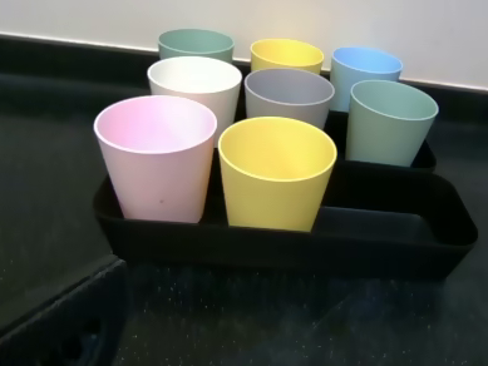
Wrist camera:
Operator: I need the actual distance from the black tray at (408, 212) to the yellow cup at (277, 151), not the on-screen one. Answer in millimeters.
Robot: approximately 134 mm
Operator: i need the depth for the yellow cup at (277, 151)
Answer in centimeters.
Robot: approximately 31.9 cm
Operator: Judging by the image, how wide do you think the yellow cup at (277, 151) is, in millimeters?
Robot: approximately 69 mm
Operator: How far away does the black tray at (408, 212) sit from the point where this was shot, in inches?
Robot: approximately 14.3 in
